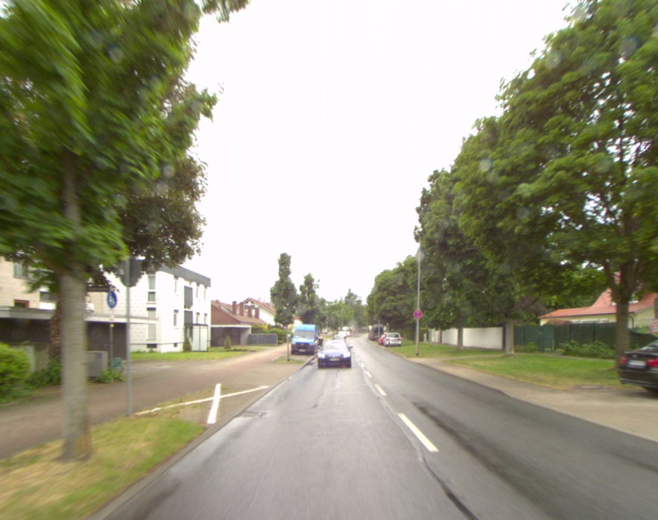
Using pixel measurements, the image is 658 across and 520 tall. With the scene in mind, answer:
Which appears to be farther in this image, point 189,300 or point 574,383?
point 189,300

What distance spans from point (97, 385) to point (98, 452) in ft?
30.0

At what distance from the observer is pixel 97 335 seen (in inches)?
866

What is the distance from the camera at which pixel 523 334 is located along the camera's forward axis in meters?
32.7

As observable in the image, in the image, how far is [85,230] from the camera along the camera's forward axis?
5.27 m

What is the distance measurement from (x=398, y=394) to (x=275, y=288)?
15.7 meters

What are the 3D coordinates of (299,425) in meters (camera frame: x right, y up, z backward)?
(-0.61, -3.30, -8.31)

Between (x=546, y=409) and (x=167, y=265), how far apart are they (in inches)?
479

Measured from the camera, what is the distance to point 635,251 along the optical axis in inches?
465

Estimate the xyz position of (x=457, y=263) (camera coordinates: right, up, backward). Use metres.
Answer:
(6.43, -0.30, -22.77)

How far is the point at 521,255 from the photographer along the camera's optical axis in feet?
52.5

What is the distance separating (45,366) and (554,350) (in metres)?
28.0

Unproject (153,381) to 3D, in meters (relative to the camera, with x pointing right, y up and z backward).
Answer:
(-6.44, -4.43, -15.27)

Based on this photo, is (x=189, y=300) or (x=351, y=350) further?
(x=189, y=300)

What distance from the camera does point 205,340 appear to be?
129ft

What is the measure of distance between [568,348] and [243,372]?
60.7 feet

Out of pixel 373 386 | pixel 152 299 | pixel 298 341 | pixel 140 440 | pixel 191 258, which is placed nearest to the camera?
pixel 140 440

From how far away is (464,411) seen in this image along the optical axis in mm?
9807

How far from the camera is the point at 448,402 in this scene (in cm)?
1134

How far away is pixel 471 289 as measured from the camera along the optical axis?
26206mm

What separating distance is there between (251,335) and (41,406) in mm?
42411

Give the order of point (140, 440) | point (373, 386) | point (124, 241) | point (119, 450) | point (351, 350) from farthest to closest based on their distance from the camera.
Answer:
point (351, 350) > point (373, 386) > point (124, 241) > point (140, 440) > point (119, 450)

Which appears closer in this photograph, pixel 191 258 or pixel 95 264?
pixel 95 264
